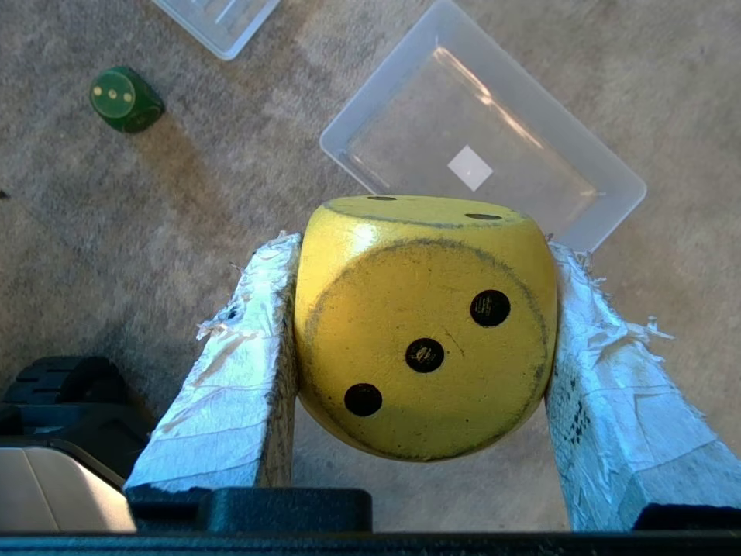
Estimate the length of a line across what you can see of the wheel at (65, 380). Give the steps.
Actual span ≈ 10.5 cm
Edge pixels: (15, 380), (123, 380)
Span in the image = 123 - 15 = 108 px
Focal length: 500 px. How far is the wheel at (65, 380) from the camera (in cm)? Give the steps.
Distance from the camera = focal length · actual span / span in the image = 500 · 10.5 / 108 = 48.6 cm
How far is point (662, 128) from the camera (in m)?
0.53
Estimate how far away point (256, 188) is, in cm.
54.3
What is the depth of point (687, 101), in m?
0.52
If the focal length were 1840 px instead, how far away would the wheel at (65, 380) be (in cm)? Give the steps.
Distance from the camera = focal length · actual span / span in the image = 1840 · 10.5 / 108 = 178.9 cm
